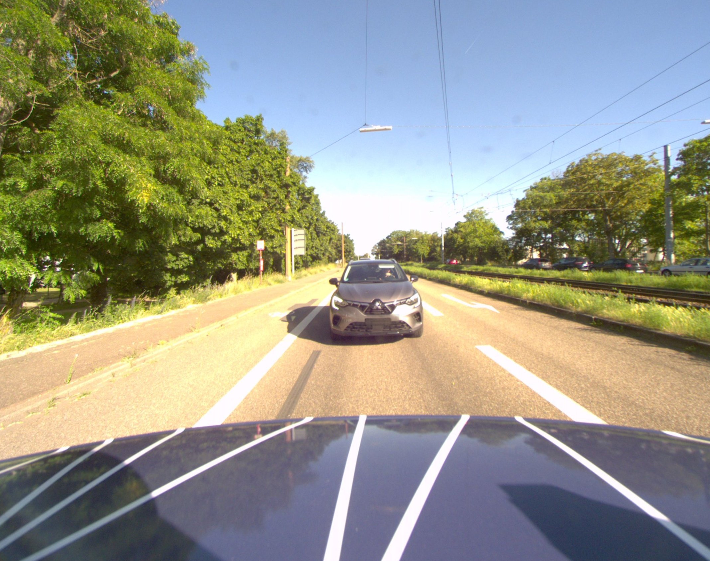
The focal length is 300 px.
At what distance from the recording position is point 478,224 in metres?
65.3

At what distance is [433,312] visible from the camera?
9.46 m

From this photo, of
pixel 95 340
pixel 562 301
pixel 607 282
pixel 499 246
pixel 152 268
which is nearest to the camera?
pixel 95 340

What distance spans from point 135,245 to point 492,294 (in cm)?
1235

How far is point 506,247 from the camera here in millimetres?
59800

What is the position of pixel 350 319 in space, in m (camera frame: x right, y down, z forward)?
(-0.07, 0.67, 5.34)

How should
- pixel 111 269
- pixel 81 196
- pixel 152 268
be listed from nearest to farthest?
pixel 81 196 → pixel 111 269 → pixel 152 268

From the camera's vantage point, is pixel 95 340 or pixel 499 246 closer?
pixel 95 340

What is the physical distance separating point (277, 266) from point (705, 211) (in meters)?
38.2

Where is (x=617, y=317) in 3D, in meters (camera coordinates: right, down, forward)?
(5.60, 0.78, 6.35)

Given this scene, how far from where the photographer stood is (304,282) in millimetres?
24220

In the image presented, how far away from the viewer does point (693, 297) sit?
10.6 meters

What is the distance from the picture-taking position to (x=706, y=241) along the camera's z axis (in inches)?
941

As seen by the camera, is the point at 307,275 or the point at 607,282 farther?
the point at 307,275

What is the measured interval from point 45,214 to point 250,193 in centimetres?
813

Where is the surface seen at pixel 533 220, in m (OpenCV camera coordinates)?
(25.86, -8.67, 42.73)

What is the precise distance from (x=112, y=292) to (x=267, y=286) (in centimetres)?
805

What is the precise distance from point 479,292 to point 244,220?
35.1 ft

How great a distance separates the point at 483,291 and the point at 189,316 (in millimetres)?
11275

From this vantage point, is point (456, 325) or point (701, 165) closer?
point (456, 325)

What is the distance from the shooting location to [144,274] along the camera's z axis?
38.3ft

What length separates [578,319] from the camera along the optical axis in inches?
272

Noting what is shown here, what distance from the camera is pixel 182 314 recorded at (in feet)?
33.9
